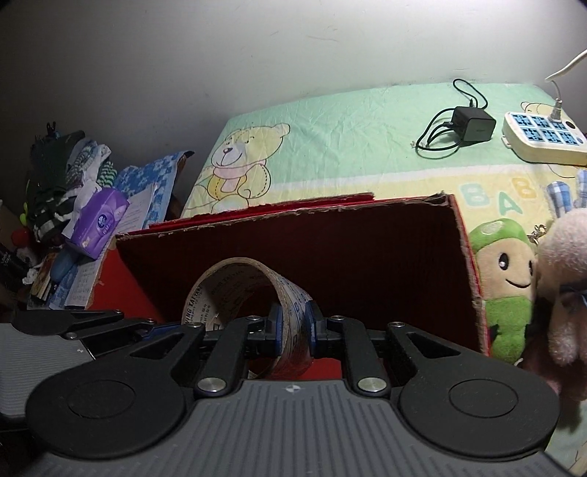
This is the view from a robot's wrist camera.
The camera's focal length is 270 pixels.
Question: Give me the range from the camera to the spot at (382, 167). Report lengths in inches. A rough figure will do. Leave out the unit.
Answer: 14

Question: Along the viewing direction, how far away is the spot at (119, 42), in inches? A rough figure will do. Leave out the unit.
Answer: 16

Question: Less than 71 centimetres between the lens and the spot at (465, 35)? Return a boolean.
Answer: true

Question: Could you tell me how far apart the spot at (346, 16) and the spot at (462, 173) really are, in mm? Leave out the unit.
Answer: 354

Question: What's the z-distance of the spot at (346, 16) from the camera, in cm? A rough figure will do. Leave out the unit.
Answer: 38

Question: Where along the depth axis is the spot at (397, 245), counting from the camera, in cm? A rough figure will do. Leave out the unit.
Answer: 19

